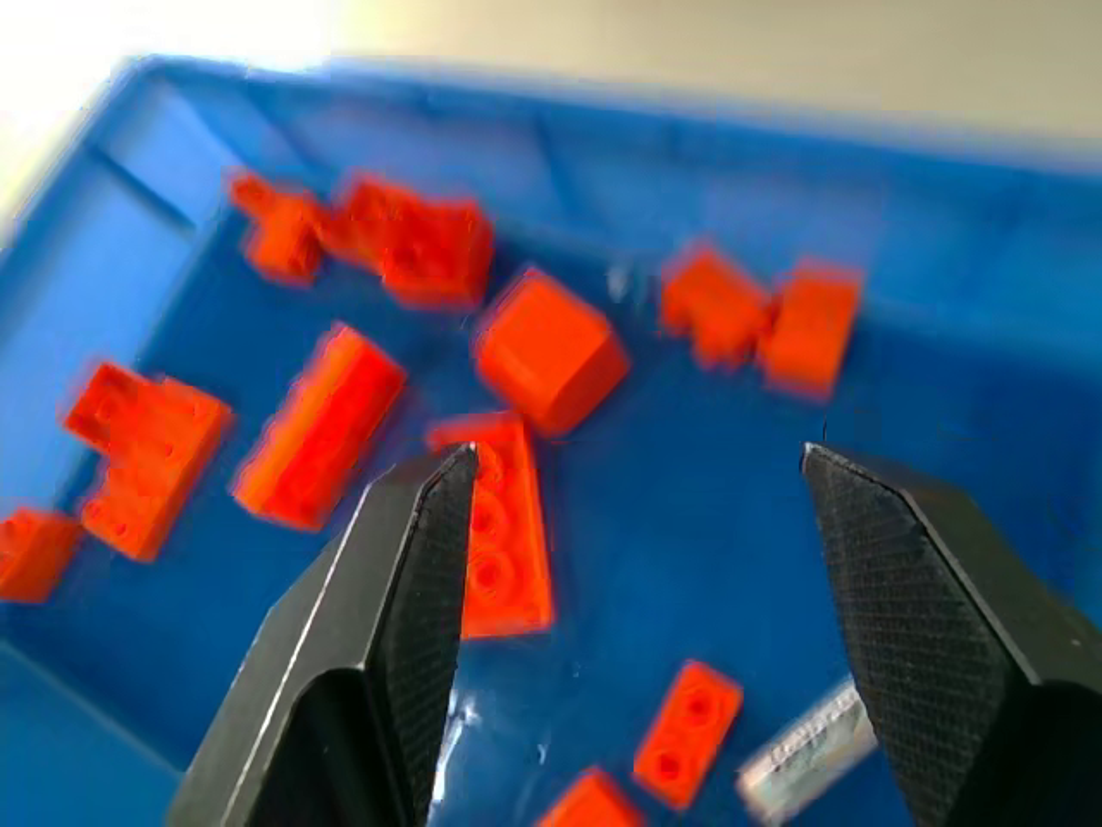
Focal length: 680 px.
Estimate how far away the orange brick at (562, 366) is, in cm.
20.4
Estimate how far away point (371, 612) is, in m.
0.06
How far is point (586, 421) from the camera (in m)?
0.21
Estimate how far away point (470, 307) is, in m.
0.24
